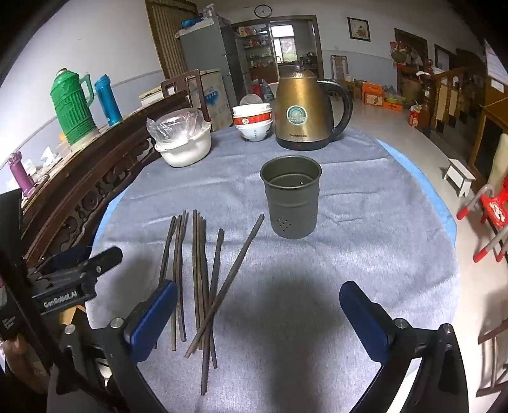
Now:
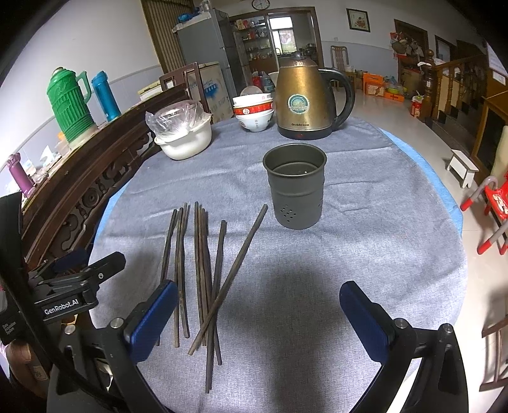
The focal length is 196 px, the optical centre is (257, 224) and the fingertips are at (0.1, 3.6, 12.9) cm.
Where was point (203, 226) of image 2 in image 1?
[201, 234]
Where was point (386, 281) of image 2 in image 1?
[378, 290]
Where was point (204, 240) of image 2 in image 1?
[202, 247]
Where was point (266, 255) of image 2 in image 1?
[261, 263]
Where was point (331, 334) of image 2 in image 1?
[324, 341]
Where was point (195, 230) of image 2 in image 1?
[193, 238]
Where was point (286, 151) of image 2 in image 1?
[283, 163]
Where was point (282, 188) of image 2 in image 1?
[278, 199]
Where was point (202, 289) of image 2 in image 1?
[199, 295]
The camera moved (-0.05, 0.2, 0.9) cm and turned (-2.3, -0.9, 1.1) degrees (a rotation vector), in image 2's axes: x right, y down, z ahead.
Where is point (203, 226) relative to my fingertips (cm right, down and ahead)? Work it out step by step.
Match in image 1: (201, 234)
Lens distortion: small
Without the rotation = (201, 234) rotated by (2.3, 0.9, -1.1) degrees = (205, 227)
Shift in x = 205 − 203 = 2 px, too small to triangulate
Estimated depth ≈ 31.5 cm
Right of the camera ≈ -8.9 cm
Down from the camera ≈ 0.4 cm
Offset = (right, down, depth) − fingertips = (-8.9, 0.4, 31.5) − (0.1, 3.6, 12.9) = (-9.0, -3.2, 18.6) cm
If I closed now, would that point be between the fingertips? no
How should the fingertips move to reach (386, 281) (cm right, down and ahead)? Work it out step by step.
Match in image 1: (378, 290)
Lens distortion: too large to triangulate
Estimated depth ≈ 20.3 cm
Right of the camera ≈ 16.7 cm
Down from the camera ≈ 7.4 cm
Offset = (right, down, depth) − fingertips = (16.7, 7.4, 20.3) − (0.1, 3.6, 12.9) = (16.6, 3.8, 7.4) cm
If I closed now, would that point be between the fingertips? no
